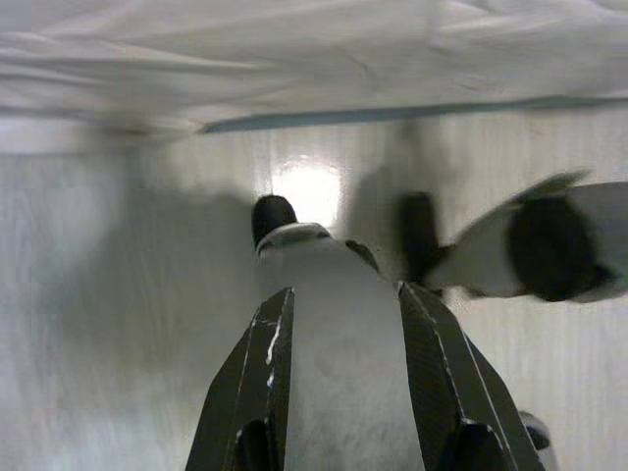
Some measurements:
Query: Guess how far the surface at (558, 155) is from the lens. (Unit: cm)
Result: 68.4
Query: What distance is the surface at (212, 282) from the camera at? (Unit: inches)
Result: 23.3
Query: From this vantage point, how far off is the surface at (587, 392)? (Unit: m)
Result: 0.798
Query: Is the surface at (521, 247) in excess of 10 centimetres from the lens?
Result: Yes.
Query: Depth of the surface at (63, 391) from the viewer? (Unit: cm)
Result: 57.9
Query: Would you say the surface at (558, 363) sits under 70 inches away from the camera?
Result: Yes.
